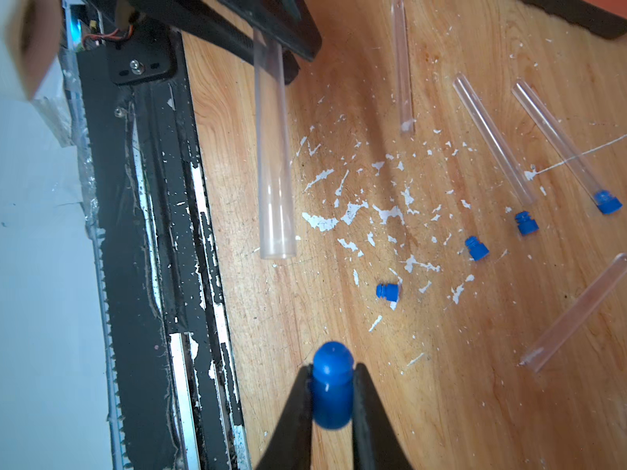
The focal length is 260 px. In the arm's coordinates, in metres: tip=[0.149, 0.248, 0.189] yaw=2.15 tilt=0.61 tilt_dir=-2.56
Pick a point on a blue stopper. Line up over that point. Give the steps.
Blue stopper: pixel (332, 387)
Where the gripper would land: (335, 379)
Offset right in the picture ≈ -0.001 m
Offset up in the picture ≈ 0.003 m
Picture right, in the arm's axes = (cos(yaw), sin(yaw)) = (cos(2.15), sin(2.15)) = (-0.547, 0.837)
Picture up, in the arm's axes = (-sin(yaw), cos(yaw)) = (-0.837, -0.547)
Move = offset right × picture right + offset up × picture up = -0.001 × (-0.547, 0.837) + 0.003 × (-0.837, -0.547) = (-0.002, -0.002) m
New position = tip + move = (0.149, 0.248) + (-0.002, -0.002) = (0.147, 0.246) m
Length of the move = √((-0.002)² + (-0.002)²) = 0.003 m
Already lined up (within 0.02 m)? 0.003 < 0.02, so yes
